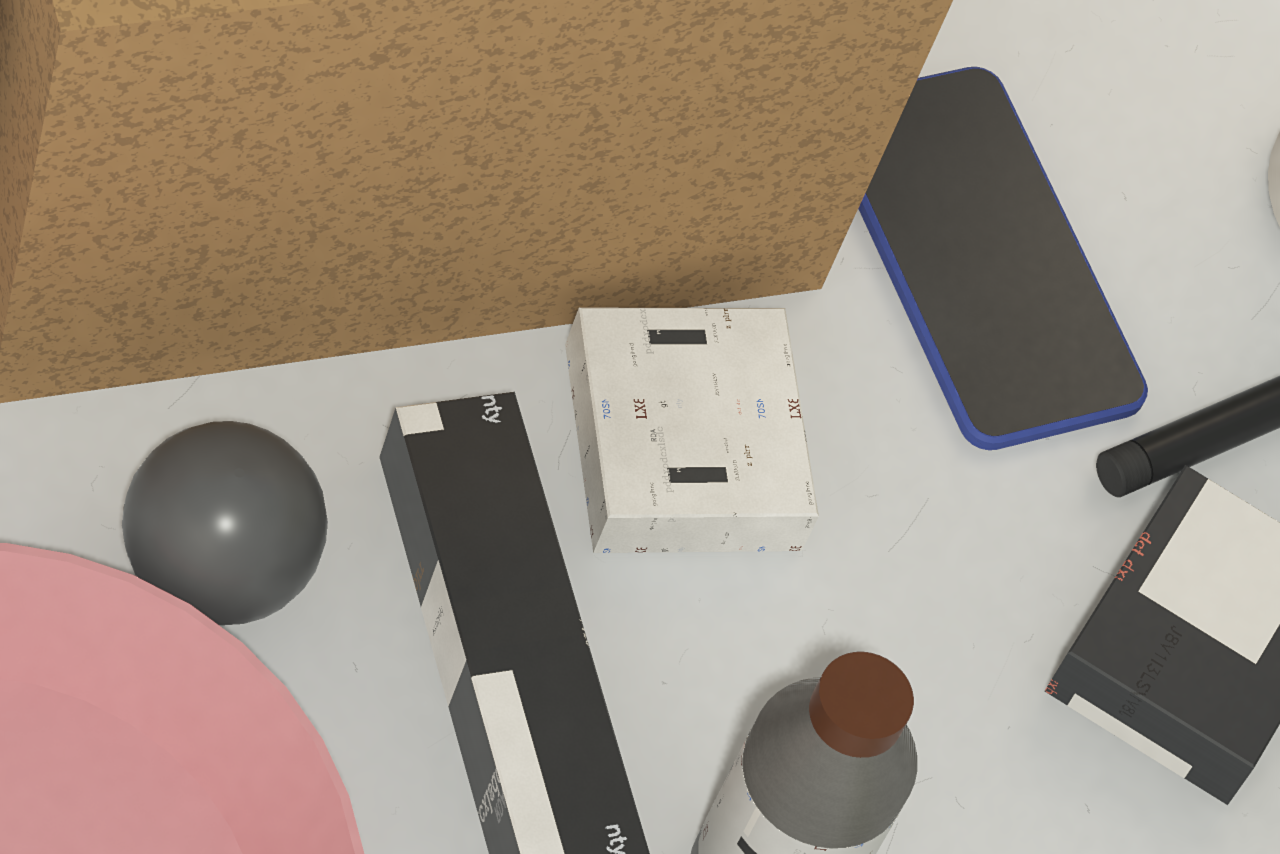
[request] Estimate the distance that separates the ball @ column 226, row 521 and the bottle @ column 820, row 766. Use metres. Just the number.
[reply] 0.21
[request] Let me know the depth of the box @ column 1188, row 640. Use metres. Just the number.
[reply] 1.65
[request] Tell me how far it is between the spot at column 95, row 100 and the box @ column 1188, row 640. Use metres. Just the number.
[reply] 0.42
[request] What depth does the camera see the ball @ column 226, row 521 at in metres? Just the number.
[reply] 1.56
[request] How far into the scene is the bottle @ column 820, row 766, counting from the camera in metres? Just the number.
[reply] 1.51
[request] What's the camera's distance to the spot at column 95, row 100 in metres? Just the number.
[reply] 1.49
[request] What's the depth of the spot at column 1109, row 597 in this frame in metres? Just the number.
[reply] 1.65
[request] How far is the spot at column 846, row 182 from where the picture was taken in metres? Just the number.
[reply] 1.67
